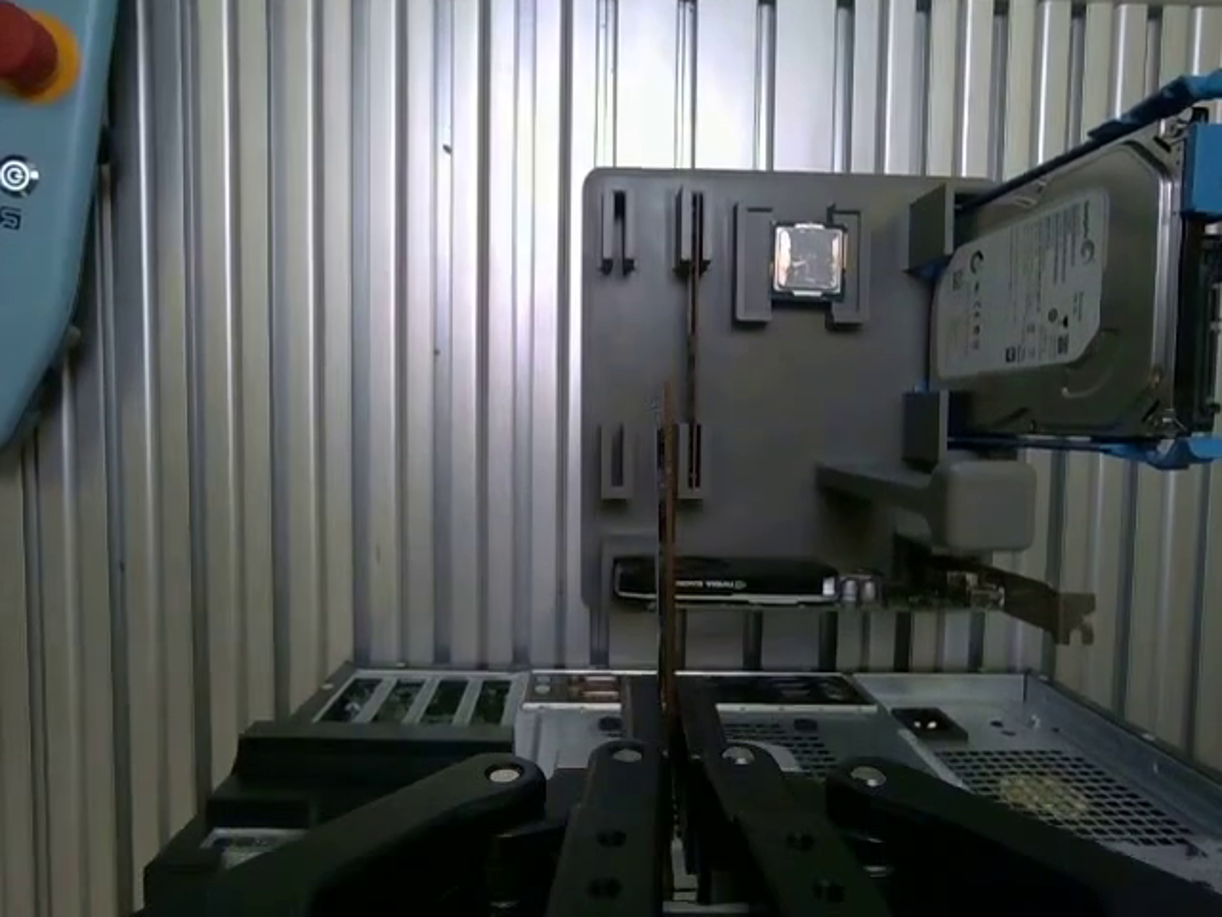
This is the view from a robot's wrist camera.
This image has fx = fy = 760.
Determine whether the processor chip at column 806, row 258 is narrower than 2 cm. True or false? False.
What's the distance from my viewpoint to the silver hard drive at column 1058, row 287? The camera is 27.2 cm from the silver hard drive at column 1058, row 287.
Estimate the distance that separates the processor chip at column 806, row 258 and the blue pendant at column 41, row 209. It comes to 33.7 cm.
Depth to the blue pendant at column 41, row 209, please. The depth is 31.9 cm.
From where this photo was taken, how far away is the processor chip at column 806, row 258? I'd estimate 35.3 cm.
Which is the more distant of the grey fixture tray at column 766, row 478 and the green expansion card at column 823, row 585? The grey fixture tray is further away.
